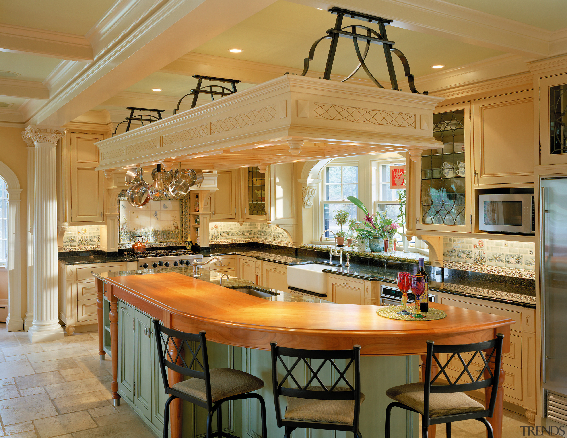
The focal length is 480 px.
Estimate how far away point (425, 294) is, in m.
2.834
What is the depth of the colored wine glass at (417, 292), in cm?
277.1
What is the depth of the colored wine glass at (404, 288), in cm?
282.8
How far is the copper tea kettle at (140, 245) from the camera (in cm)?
723.4
